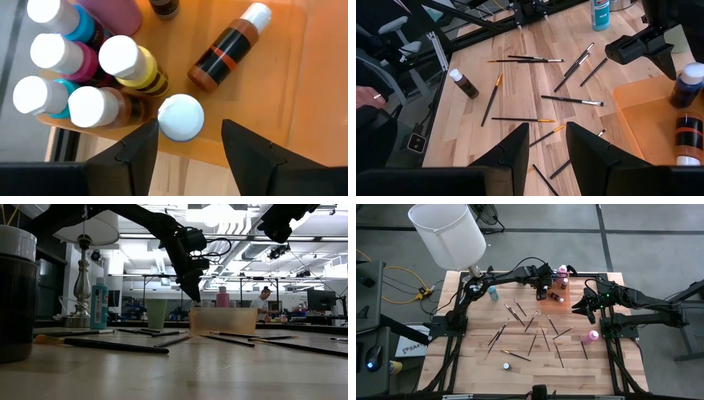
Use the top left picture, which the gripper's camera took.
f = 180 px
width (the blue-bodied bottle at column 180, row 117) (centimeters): 3
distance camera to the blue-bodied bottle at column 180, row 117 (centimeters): 10
